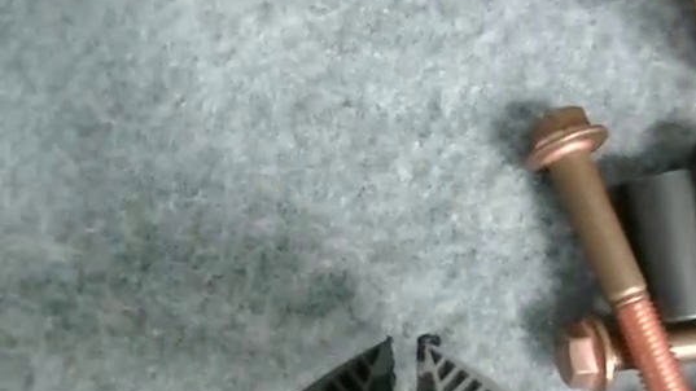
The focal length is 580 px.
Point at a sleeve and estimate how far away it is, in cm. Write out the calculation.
Position in the image: (668, 242)
Edges: (650, 175), (683, 320)
Span in pixels = √((683 − 650)² + (320 − 175)²) = 149 px
True span ≈ 3.4 cm
Depth = focal length × true span / span in pixels = 580 × 3.4 / 149 = 13.2 cm
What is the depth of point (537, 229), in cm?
15.1
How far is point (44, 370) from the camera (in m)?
0.159
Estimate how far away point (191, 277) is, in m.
0.157
